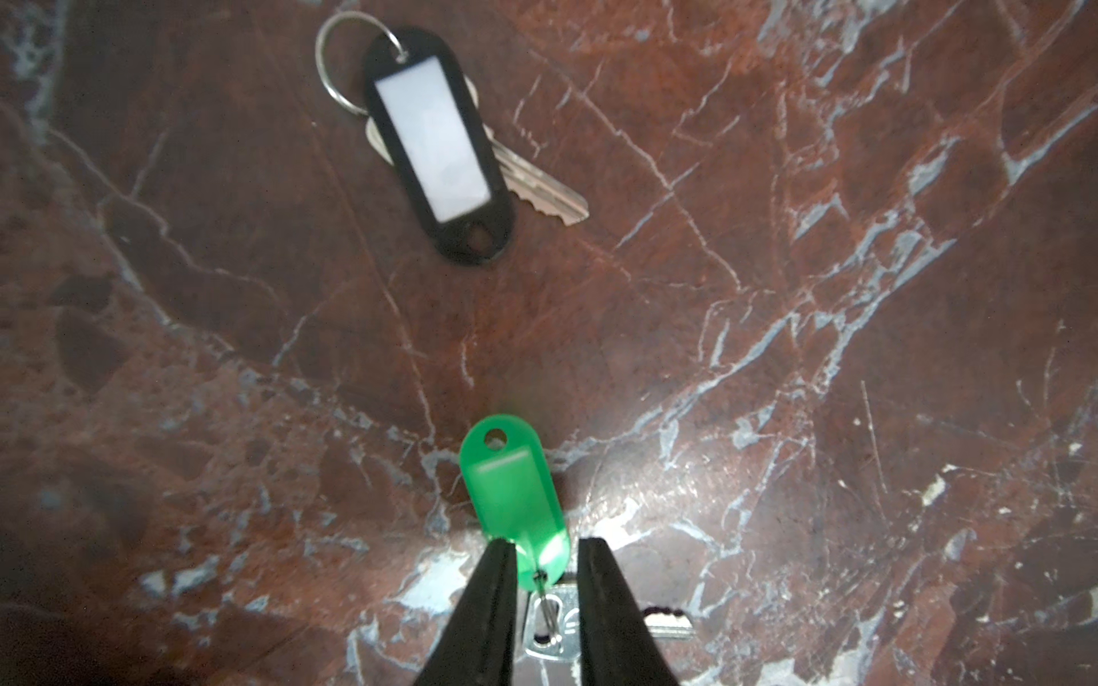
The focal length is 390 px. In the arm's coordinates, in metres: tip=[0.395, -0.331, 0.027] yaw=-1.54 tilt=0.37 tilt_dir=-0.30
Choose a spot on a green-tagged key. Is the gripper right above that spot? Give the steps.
Green-tagged key: at (510, 486)
Going straight down, the gripper lands at: (542, 532)
Error right in the image ~ -0.009 m
Error up in the image ~ 0.013 m
Image right, in the arm's axes = (cos(yaw), sin(yaw)) = (cos(-1.54), sin(-1.54)) = (0.031, -1.000)
Image up, in the arm's axes = (-sin(yaw), cos(yaw)) = (1.000, 0.031)
Move = error right * image right + error up * image up = -0.009 * (0.031, -1.000) + 0.013 * (1.000, 0.031) = (0.013, 0.009) m
Target = tip + move = (0.395, -0.331) + (0.013, 0.009) = (0.408, -0.322) m
Distance to move = sqrt(0.013**2 + 0.009**2) = 0.016 m
Lined up (within 0.02 m)? 0.016 < 0.02, so yes
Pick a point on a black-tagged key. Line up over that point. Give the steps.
Black-tagged key: at (439, 142)
Going straight down, the gripper lands at: (542, 532)
Error right in the image ~ -0.023 m
Error up in the image ~ 0.093 m
Image right, in the arm's axes = (cos(yaw), sin(yaw)) = (cos(-1.54), sin(-1.54)) = (0.031, -1.000)
Image up, in the arm's axes = (-sin(yaw), cos(yaw)) = (1.000, 0.031)
Move = error right * image right + error up * image up = -0.023 * (0.031, -1.000) + 0.093 * (1.000, 0.031) = (0.092, 0.026) m
Target = tip + move = (0.395, -0.331) + (0.092, 0.026) = (0.487, -0.305) m
Distance to move = sqrt(0.092**2 + 0.026**2) = 0.096 m
Already lined up (within 0.02 m)? 0.096 >= 0.02, so no
